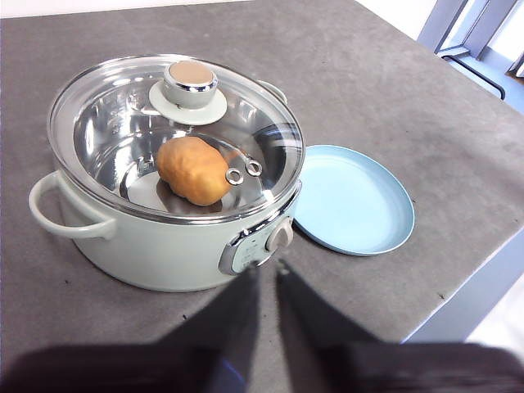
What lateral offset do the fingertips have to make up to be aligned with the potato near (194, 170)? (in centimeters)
left: 7.5 centimetres
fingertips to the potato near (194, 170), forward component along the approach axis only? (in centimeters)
24.9 centimetres
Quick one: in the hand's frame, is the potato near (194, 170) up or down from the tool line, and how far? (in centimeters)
down: 3.6 centimetres
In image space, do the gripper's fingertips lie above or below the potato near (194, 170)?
below
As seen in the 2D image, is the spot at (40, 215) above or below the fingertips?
above
